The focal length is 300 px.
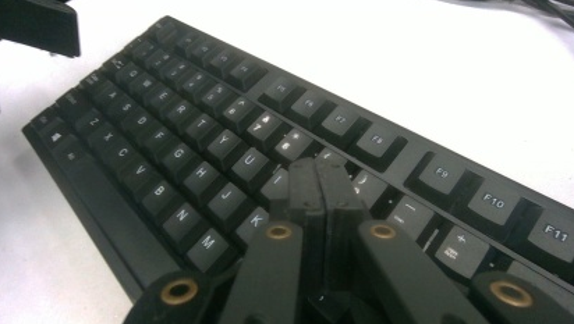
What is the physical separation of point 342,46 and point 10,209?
22.8 cm

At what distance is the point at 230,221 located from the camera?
0.12 meters

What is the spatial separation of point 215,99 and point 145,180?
5.4cm

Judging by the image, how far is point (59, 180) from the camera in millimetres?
165

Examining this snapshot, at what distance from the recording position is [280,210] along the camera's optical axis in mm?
88

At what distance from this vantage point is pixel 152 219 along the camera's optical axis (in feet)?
0.45

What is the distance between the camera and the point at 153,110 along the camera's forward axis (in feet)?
0.57

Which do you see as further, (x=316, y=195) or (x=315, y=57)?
(x=315, y=57)

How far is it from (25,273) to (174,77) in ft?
0.43

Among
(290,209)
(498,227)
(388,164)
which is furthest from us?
(388,164)

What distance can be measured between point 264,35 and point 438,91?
0.13 meters

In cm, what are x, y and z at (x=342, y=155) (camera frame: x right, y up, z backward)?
(2.4, 0.3, -13.1)

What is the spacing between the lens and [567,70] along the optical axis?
0.15 meters

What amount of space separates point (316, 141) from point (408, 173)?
41 millimetres

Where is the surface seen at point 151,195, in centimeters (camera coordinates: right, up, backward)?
(-6.3, -1.5, -14.0)

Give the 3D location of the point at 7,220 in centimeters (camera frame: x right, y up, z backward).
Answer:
(-16.3, -3.4, -17.6)

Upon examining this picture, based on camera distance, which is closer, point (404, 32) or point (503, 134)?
point (503, 134)

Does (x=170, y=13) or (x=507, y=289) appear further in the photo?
(x=170, y=13)

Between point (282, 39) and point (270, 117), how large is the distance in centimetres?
9.4

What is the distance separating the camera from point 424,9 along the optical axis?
201 millimetres

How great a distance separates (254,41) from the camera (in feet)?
0.72

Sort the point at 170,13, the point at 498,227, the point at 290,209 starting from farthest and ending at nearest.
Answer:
the point at 170,13
the point at 498,227
the point at 290,209

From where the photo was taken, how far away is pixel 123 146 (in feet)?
0.53
